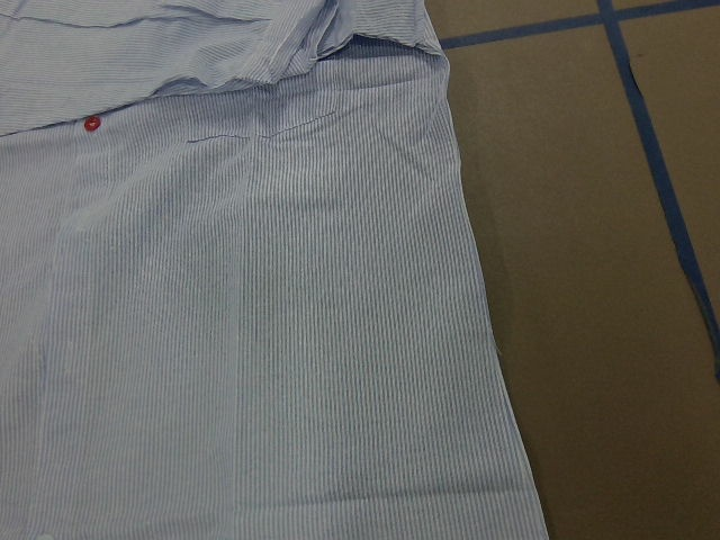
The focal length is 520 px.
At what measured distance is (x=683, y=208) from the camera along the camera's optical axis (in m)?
0.32

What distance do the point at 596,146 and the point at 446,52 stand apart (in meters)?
0.13

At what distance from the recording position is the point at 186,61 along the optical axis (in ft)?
1.33

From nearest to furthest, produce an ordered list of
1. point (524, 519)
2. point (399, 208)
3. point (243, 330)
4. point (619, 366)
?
point (524, 519) → point (619, 366) → point (243, 330) → point (399, 208)

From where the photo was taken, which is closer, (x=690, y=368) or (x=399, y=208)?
(x=690, y=368)

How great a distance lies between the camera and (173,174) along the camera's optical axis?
37.1 cm

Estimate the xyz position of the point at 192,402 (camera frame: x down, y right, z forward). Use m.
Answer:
(0.080, -0.101, 0.311)

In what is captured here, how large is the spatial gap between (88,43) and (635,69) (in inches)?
16.55

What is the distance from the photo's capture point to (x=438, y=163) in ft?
1.13

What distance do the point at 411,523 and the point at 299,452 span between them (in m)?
0.07

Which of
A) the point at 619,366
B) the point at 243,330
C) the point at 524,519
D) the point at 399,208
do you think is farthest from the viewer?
the point at 399,208

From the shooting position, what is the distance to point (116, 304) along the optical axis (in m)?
0.34

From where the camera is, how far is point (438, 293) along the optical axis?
31.4 centimetres

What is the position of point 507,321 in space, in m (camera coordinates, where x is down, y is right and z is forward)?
(0.031, 0.086, 0.306)

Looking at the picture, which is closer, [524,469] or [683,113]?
[524,469]

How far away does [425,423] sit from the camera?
0.29 metres

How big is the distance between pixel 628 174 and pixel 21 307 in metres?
0.40

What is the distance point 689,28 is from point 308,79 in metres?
0.27

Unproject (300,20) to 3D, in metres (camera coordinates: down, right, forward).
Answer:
(-0.187, -0.046, 0.393)

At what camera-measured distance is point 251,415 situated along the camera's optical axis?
30.3 cm

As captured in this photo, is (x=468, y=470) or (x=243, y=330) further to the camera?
(x=243, y=330)

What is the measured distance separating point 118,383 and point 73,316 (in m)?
0.06

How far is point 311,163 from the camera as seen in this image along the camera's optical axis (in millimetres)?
362
